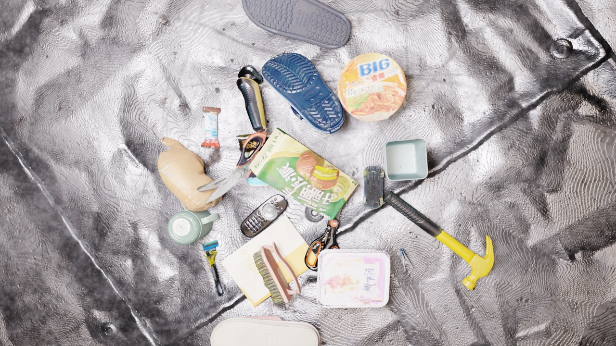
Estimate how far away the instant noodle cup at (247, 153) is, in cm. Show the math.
Endpoints: (253, 133), (263, 186)
Real size ≈ 12.8 cm
Apparent size = √((263 − 253)² + (186 − 133)²) = 54 px
Focal length ≈ 440 px
Depth = focal length × real size ÷ apparent size = 440 × 12.8 ÷ 54 = 104.3 cm
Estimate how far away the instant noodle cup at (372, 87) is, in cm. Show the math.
Endpoints: (337, 87), (406, 87)
Real size ≈ 16.0 cm
Apparent size = 406 − 337 = 69 px
Depth = focal length × real size ÷ apparent size = 440 × 16.0 ÷ 69 = 102.0 cm
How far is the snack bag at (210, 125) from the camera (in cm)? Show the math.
Endpoints: (211, 107), (210, 147)
Real size ≈ 10.1 cm
Apparent size = √((211 − 210)² + (147 − 107)²) = 40 px
Depth = focal length × real size ÷ apparent size = 440 × 10.1 ÷ 40 = 111.1 cm
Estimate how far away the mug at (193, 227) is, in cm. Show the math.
Endpoints: (169, 219), (218, 219)
Real size ≈ 11.8 cm
Apparent size = 218 − 169 = 49 px
Depth = focal length × real size ÷ apparent size = 440 × 11.8 ÷ 49 = 106.0 cm
